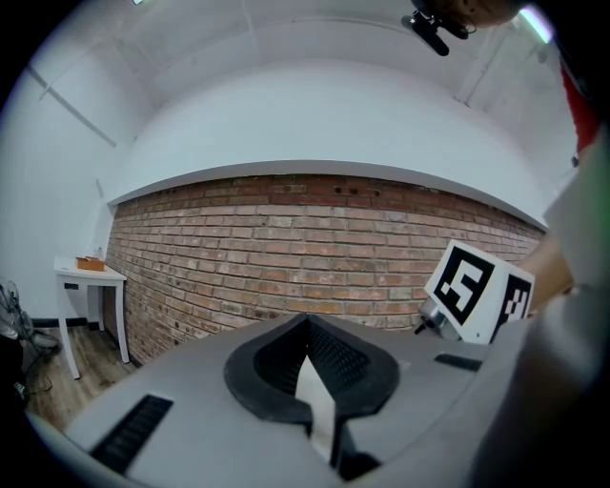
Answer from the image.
[request] Kindly provide the distance between the spot at x=370, y=131 and the brick wall at pixel x=285, y=248. I need it in m. A rough figure will do. Don't guess: give 'unknown' if it isn't shown.
[reply] About 0.72 m
[request] What's the depth to the spot at x=296, y=217, in m? A rough figure will do.
[reply] About 0.65 m
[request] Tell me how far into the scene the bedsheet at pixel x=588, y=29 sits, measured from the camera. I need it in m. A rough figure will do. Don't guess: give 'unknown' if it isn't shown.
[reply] unknown
[request] What's the camera depth reading for the spot at x=401, y=309, in m? A rough figure will do.
[reply] About 0.53 m
